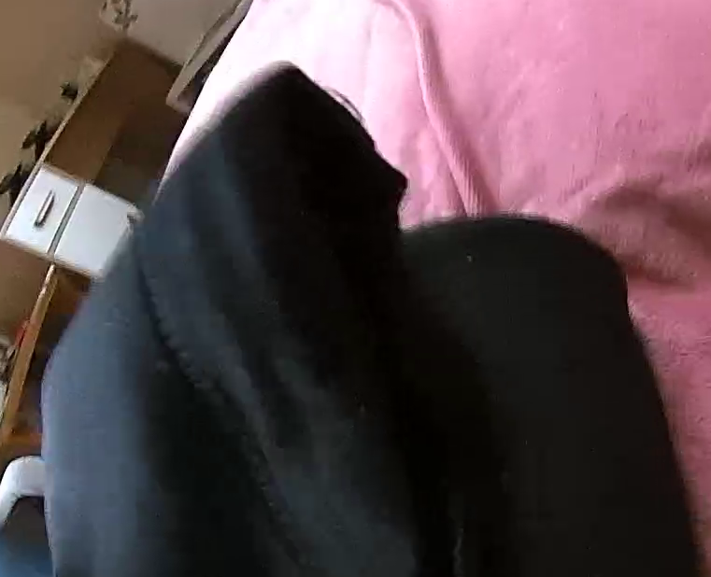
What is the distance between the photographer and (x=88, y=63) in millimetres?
2054

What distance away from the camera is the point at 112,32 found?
1956 mm

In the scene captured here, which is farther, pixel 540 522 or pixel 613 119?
pixel 613 119

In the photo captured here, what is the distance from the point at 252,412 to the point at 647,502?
0.074 m

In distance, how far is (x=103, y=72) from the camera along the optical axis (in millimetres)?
2046

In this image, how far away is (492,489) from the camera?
3.78 inches

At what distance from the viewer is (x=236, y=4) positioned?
68.89 inches

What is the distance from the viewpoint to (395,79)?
266mm

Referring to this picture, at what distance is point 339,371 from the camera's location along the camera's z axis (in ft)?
0.319

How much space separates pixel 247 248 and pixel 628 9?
0.499 ft

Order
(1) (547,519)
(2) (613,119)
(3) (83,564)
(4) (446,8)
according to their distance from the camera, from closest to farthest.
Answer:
(1) (547,519), (3) (83,564), (2) (613,119), (4) (446,8)

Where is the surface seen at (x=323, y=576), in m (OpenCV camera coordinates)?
(-0.008, 0.052, 0.097)

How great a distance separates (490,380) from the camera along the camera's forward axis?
0.107 metres

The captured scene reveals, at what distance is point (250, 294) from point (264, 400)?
19 millimetres

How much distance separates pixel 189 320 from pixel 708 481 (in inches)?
4.06

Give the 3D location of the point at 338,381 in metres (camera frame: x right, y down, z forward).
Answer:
(-0.003, 0.015, 0.097)

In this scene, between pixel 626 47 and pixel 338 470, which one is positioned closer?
pixel 338 470

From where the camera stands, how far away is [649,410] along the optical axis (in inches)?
3.87

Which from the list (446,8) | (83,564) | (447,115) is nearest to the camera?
(83,564)

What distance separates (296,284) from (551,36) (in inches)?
5.87

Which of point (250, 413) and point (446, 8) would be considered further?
point (446, 8)

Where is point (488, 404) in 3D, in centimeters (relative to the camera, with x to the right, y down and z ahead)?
(2.5, 2.2, 10.4)
